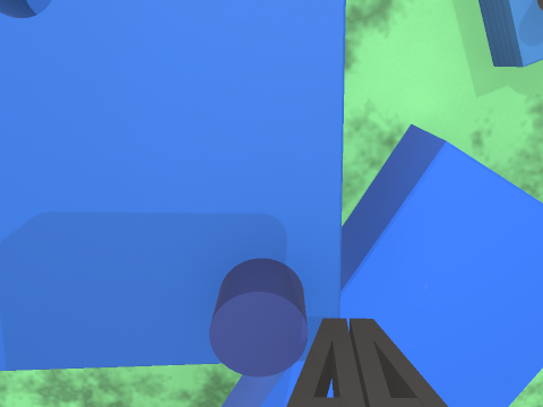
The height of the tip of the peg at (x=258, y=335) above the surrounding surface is 1.5 cm.
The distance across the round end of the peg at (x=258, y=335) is 1.9 cm.
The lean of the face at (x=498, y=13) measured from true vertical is 0 degrees.
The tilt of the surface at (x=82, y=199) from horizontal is 0 degrees.
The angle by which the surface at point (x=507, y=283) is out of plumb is 90 degrees.
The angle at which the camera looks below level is 72 degrees.
